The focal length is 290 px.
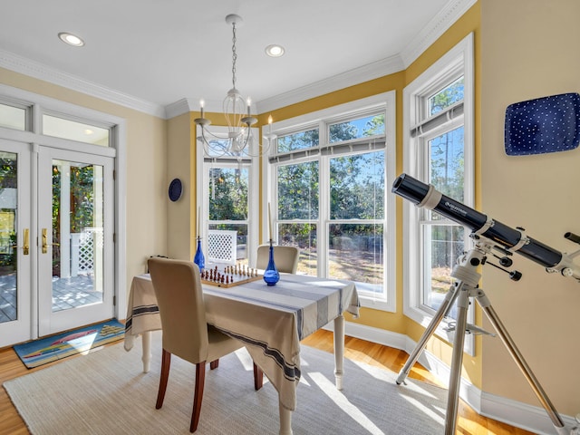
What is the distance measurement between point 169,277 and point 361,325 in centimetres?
206

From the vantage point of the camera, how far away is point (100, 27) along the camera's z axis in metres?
2.21

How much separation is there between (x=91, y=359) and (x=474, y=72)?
3.61 m

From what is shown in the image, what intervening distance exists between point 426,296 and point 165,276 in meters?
2.12

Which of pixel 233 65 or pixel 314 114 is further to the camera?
pixel 314 114

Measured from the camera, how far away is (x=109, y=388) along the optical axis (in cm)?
199

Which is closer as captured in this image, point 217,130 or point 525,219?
point 525,219

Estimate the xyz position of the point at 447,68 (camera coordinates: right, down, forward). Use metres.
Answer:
(1.16, -1.10, 2.10)

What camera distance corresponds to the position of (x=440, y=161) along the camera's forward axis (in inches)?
91.3

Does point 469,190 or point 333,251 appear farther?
point 333,251

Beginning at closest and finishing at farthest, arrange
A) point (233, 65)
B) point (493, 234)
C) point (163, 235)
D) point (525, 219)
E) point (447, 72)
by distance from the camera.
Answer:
point (493, 234)
point (525, 219)
point (447, 72)
point (233, 65)
point (163, 235)

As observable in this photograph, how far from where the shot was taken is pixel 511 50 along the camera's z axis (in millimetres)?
1651

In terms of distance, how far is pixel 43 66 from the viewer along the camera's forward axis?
9.13 ft

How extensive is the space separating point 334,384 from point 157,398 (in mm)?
1197

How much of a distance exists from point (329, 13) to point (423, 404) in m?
2.75

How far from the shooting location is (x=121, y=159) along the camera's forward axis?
3.43m

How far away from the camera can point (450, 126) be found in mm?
2164

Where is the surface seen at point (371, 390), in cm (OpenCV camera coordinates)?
(56, 120, 198)

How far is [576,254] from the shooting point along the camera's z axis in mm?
1278

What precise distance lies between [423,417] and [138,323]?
6.37 ft

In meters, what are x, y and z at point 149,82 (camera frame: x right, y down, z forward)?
(-1.53, -1.48, 3.12)

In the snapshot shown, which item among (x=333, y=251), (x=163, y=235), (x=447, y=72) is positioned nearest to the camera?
(x=447, y=72)

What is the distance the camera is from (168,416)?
5.59 ft
